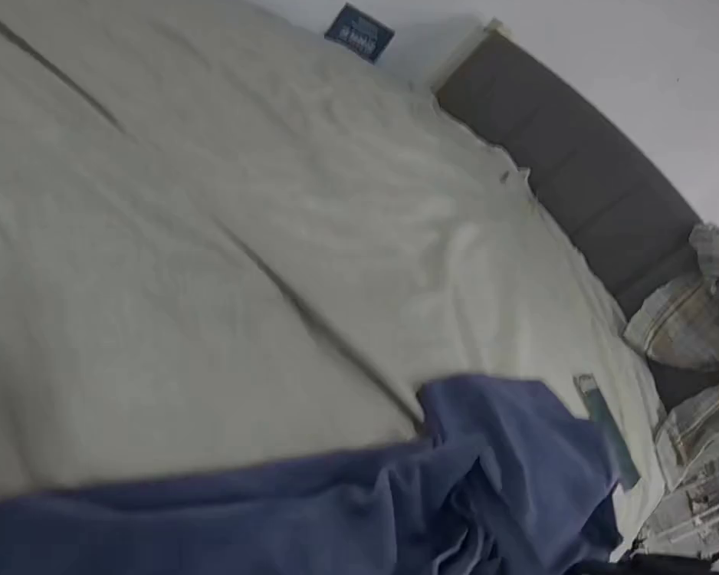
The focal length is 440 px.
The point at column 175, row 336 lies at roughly nineteen centimetres from the camera.
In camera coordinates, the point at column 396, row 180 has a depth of fifty centimetres.
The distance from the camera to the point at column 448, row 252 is forty-six centimetres.
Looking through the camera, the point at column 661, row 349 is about sixty-eight centimetres away.
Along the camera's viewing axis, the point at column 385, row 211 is forty-three centimetres out.
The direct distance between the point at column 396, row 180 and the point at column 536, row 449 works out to thirty-four centimetres.
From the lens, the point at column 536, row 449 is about twenty-six centimetres away.
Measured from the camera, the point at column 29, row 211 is eighteen centimetres away.
